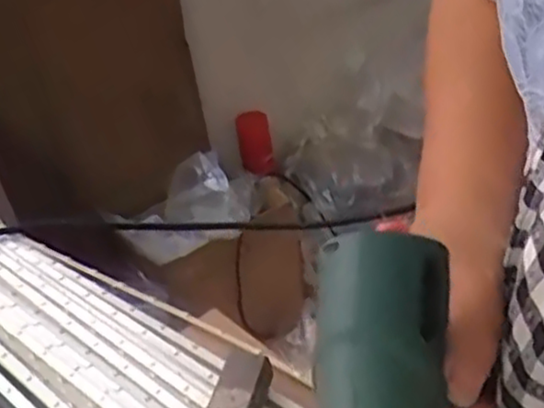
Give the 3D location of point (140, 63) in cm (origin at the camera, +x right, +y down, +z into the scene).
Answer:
(-21.1, -22.4, 114.6)

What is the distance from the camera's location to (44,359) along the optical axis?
1.245ft

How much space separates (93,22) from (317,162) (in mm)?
514

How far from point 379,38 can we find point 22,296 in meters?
1.032

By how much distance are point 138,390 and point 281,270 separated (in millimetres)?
941

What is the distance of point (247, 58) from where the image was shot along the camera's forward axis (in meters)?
1.248

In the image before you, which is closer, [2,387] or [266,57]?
[2,387]

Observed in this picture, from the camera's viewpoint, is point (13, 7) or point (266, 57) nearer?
point (13, 7)

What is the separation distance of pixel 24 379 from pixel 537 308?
0.840 feet

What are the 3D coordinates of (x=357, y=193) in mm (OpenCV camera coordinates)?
(154, -19, 1307)

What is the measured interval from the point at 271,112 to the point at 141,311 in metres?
0.959

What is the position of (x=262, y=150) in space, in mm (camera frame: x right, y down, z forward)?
(-18, -99, 1328)

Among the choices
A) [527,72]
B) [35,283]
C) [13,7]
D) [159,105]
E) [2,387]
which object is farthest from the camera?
[159,105]

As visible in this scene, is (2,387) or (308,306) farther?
(308,306)

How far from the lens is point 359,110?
4.285ft

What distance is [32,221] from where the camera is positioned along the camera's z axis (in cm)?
110.6

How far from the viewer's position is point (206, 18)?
3.735ft

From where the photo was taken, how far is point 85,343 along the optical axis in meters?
0.384

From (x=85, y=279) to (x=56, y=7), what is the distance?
1.916ft

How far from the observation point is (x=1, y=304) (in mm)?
414

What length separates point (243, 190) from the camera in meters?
1.251

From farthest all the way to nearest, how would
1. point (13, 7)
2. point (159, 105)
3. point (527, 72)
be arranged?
point (159, 105), point (13, 7), point (527, 72)

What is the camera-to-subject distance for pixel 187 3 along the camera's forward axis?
108.8cm
